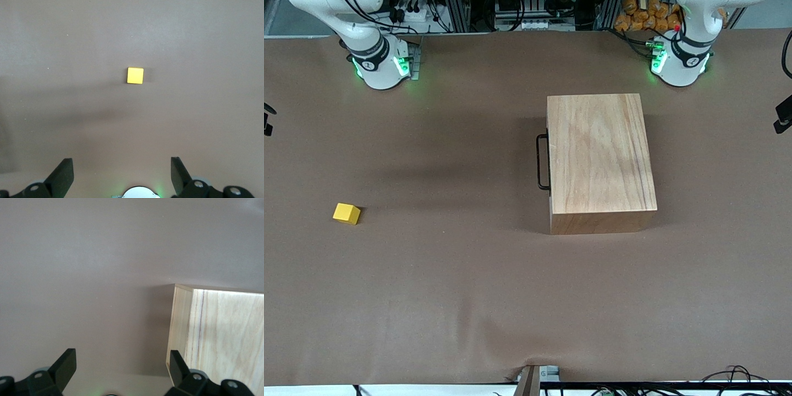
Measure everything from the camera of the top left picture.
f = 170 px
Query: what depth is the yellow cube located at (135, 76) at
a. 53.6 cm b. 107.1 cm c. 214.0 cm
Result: a. 53.6 cm
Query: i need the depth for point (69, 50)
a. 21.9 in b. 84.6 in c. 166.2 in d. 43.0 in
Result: a. 21.9 in
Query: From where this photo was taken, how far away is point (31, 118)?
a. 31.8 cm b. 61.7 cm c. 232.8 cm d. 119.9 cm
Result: b. 61.7 cm
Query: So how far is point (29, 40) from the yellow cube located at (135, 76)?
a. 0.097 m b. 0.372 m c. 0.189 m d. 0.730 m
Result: b. 0.372 m
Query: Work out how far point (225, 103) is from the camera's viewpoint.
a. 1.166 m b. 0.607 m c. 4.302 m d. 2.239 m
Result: b. 0.607 m
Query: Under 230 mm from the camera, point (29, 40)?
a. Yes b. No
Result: b. No
